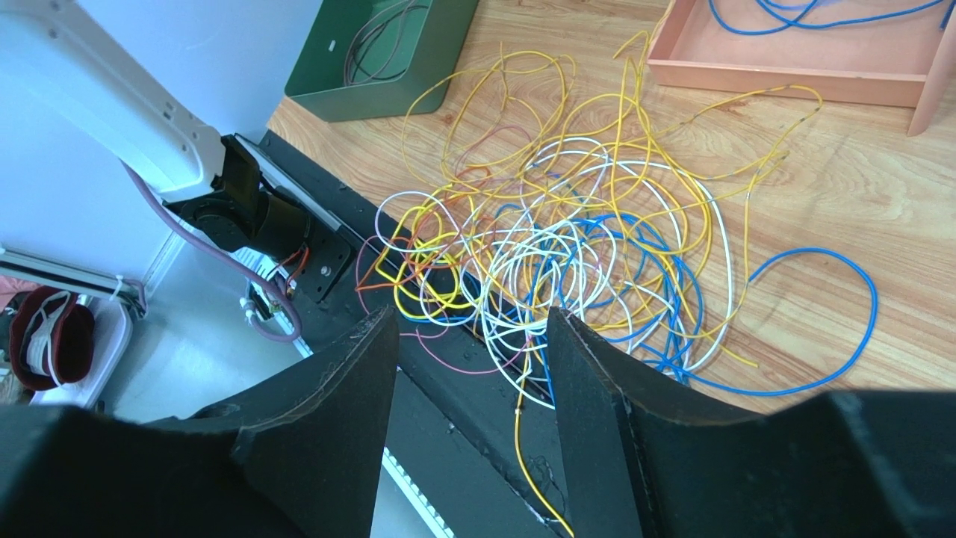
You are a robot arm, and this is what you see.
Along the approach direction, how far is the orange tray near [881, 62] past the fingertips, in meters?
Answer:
The orange tray near [881, 62]: 0.199 meters.
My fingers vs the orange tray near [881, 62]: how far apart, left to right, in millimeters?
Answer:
It's 249 millimeters right.
